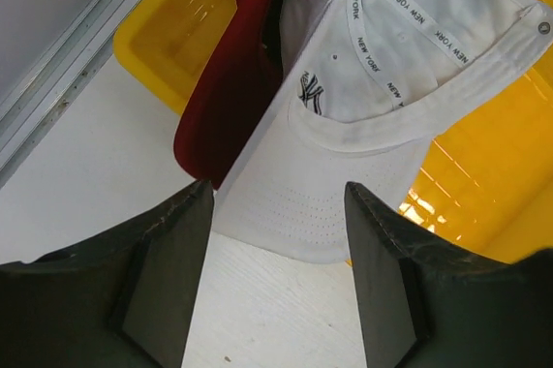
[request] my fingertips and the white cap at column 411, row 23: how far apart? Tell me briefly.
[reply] Close to 211 millimeters.
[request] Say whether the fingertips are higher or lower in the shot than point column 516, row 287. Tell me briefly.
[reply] The fingertips are higher in the shot.
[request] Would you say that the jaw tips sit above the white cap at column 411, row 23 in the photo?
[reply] Nope.
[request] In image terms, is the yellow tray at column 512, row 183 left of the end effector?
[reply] Nope
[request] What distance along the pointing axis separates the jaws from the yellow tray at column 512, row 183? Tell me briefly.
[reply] 118 millimeters forward.
